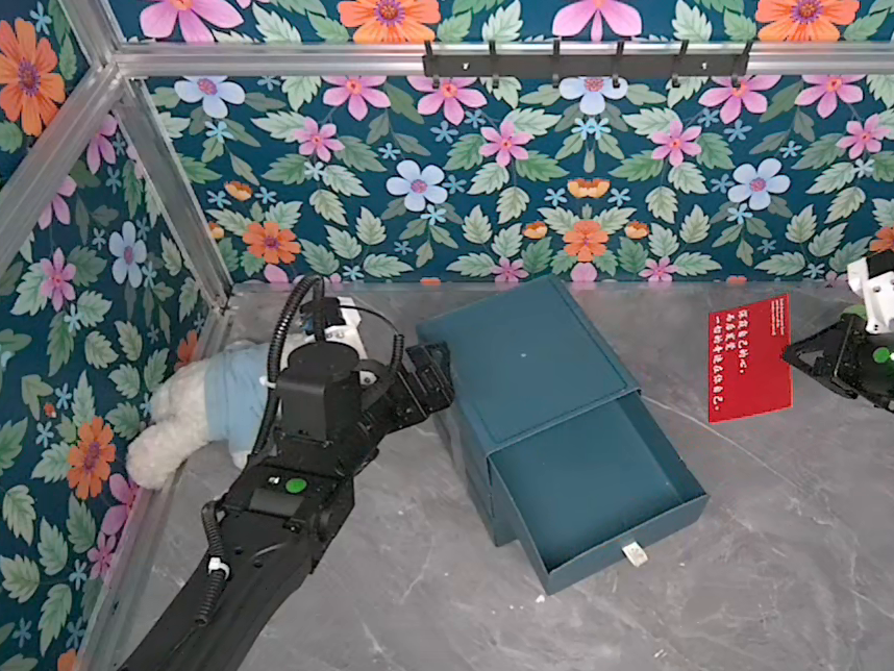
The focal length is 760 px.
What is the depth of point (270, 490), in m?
0.582
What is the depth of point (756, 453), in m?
1.035
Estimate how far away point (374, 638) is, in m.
0.881
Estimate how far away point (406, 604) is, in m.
0.905
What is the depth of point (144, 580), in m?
0.931
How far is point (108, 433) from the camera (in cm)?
98.5
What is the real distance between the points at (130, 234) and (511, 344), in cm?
57.7
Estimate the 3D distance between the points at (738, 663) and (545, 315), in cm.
45.1
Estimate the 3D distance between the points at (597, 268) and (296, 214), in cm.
47.4
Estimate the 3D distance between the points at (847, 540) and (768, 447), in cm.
15.2
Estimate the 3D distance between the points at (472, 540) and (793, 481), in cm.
42.6
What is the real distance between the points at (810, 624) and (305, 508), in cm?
61.5
